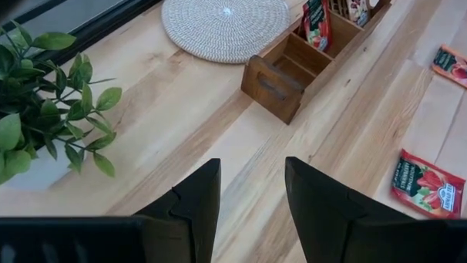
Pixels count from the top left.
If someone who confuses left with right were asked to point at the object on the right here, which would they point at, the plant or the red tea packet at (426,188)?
the plant
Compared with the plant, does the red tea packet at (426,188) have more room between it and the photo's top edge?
yes
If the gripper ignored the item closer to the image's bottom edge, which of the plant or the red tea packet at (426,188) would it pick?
the plant
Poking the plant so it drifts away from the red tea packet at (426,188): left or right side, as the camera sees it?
right
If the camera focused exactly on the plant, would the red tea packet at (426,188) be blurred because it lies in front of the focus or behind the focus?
behind the focus
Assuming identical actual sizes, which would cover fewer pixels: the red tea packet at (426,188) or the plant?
the red tea packet
